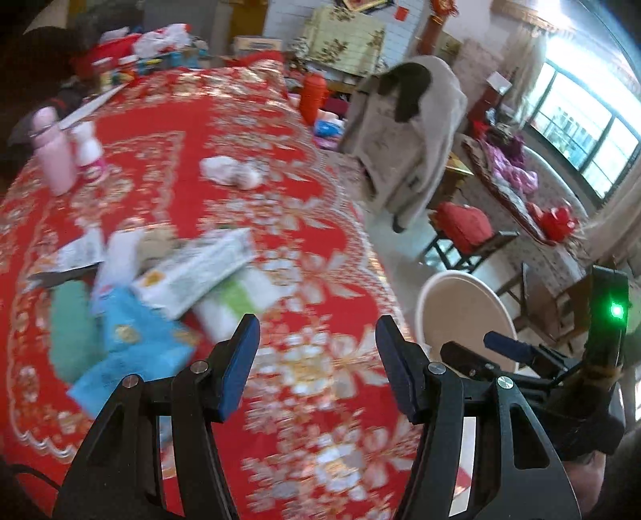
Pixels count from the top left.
Query: How far away does the long white box at pixel (196, 272) sit from the point where this was shot, in inches? Tell me briefly.
Result: Its depth is about 7.6 inches.
Query: Work out how far the grey coat at pixel (409, 132) is from the camera's viewpoint. In inches, please. Tell me briefly.
Result: Depth: 25.4 inches.
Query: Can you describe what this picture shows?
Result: Black gripper jaws are held over a table with a red floral cloth, with wrappers and bottles on it and a cluttered room with a bright window behind.
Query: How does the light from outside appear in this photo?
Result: Very bright, washing out the window
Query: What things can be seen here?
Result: A red floral tablecloth, pink bottles, wrappers, a crumpled white tissue, an orange bottle, a draped grey garment, a pale bin, a small chair with a red cushion, a window and black grippers.
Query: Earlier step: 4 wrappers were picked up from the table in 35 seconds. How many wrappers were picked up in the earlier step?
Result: 4 wrappers
